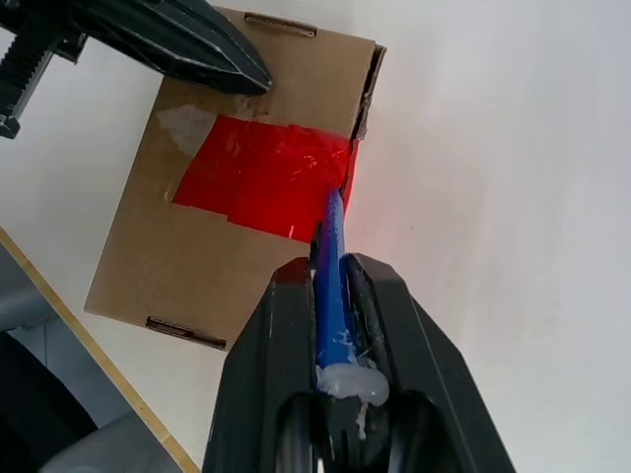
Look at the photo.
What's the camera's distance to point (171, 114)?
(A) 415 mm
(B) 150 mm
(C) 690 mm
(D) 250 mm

(B)

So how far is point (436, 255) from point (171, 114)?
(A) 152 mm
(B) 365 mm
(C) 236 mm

(A)

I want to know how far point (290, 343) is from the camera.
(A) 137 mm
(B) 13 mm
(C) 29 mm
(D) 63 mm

(D)

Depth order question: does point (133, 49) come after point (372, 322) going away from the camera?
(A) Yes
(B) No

(A)

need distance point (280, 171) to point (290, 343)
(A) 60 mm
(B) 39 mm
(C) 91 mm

(C)

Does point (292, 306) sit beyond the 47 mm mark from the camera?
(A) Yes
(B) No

(A)

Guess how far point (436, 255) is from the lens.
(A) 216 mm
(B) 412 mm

(A)

